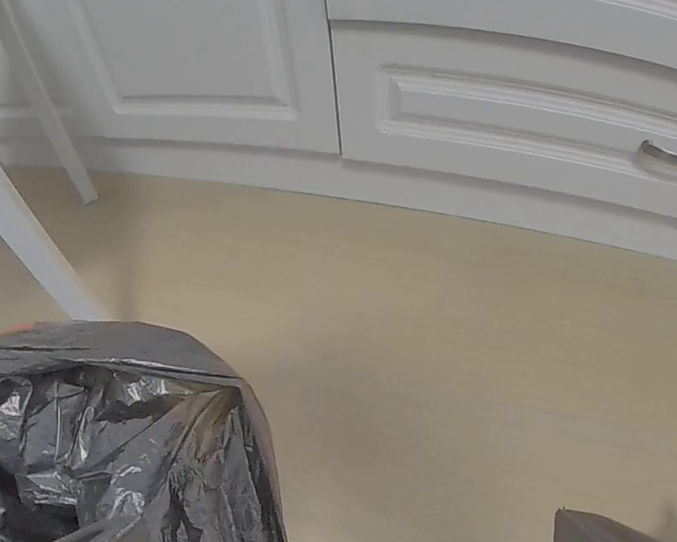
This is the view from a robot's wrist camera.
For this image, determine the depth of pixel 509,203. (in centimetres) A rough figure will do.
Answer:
55cm
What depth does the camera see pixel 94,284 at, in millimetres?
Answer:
570mm
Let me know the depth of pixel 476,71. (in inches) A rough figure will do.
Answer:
17in
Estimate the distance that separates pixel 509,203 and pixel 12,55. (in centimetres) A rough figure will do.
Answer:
70cm
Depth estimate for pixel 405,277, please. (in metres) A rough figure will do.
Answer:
0.53m
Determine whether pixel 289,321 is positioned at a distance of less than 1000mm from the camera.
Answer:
yes
